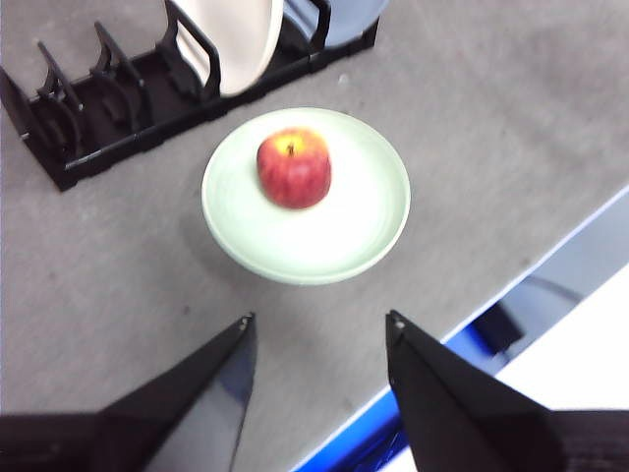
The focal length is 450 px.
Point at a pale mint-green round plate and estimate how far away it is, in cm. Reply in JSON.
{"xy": [324, 243], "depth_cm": 42.5}
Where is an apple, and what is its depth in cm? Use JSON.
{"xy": [293, 156], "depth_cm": 39.8}
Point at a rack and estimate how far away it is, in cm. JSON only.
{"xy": [82, 125], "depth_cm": 45.5}
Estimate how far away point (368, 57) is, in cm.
55.3
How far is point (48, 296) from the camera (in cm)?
39.1
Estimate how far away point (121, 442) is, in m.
0.06
